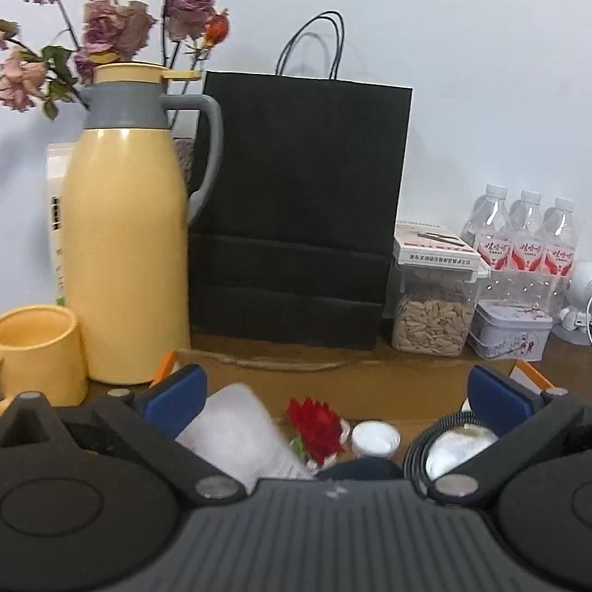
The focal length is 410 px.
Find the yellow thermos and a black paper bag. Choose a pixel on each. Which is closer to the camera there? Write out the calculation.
Yellow thermos: at (127, 251), depth ≈ 33.9 cm
Black paper bag: at (297, 213), depth ≈ 48.6 cm
Comparison: 33.9 < 48.6
Answer: yellow thermos
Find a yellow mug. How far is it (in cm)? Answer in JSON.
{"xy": [29, 361], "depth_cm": 26.6}
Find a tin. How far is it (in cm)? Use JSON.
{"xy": [508, 331], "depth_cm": 51.1}
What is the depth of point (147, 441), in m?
0.071
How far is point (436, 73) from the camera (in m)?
0.546
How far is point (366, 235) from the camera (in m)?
0.489
